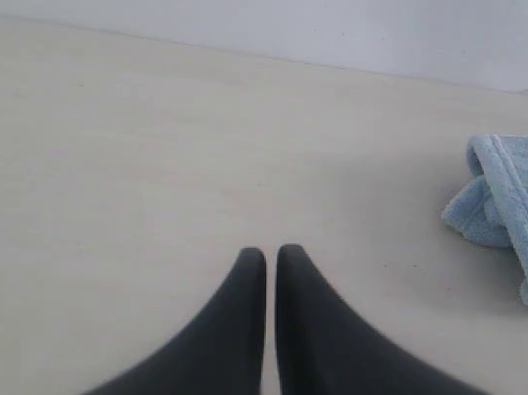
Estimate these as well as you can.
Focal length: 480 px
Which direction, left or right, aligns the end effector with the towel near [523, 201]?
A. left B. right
B
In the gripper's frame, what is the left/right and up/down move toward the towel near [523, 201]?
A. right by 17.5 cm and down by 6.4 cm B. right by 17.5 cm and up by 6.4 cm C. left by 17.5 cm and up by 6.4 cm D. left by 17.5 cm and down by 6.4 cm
A
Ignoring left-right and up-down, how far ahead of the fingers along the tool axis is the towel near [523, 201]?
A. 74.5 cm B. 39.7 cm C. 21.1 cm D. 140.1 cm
C
